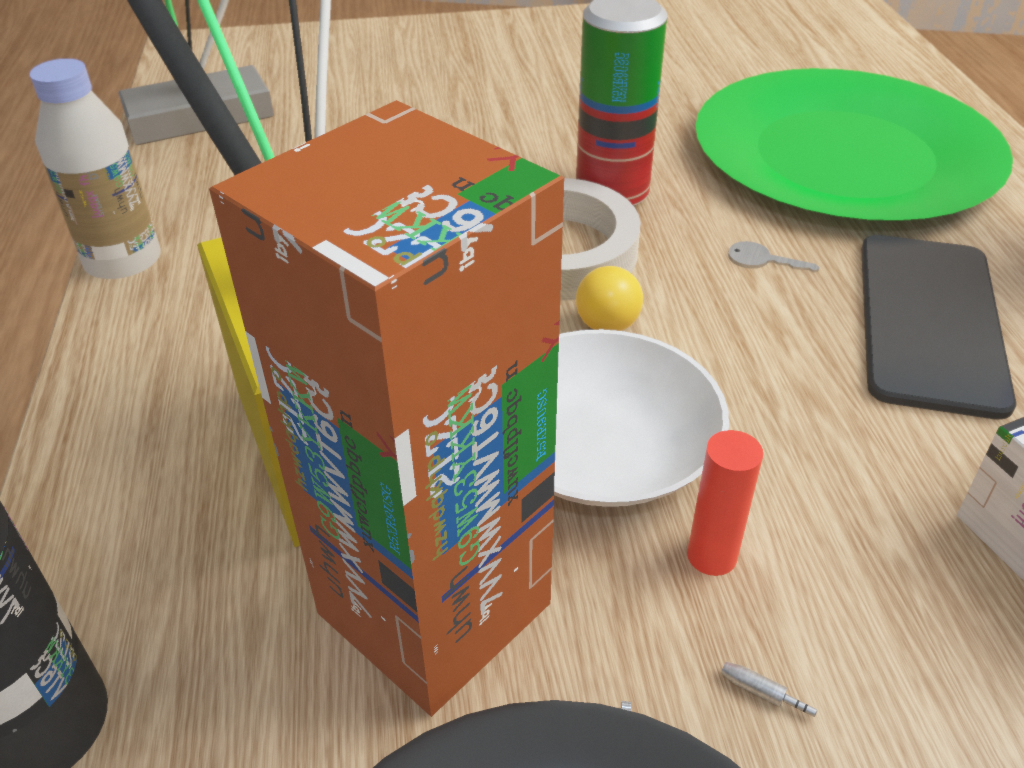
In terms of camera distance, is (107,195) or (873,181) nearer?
(107,195)

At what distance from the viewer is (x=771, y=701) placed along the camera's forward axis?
399mm

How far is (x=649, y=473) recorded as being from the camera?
1.614 feet

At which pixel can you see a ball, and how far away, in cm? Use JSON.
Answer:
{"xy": [609, 299], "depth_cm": 55.2}

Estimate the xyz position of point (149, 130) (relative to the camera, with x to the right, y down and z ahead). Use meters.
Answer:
(-0.281, -0.196, 0.746)

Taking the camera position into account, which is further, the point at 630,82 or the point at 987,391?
the point at 630,82

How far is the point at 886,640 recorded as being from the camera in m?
0.424

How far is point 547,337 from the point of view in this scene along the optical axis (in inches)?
12.80

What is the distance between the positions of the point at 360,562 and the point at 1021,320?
442mm

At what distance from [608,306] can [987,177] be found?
1.057ft

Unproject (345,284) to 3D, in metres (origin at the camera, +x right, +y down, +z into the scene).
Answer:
(-0.045, -0.027, 0.258)

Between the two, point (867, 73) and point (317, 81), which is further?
point (867, 73)

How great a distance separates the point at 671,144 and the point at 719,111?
0.158ft

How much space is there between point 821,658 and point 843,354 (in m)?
0.208

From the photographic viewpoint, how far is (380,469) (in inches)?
11.99

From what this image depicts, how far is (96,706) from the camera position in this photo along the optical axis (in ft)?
1.286

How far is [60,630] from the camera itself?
0.362 metres

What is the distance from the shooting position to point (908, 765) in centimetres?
38.3

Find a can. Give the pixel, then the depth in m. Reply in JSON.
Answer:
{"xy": [620, 94], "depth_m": 0.615}
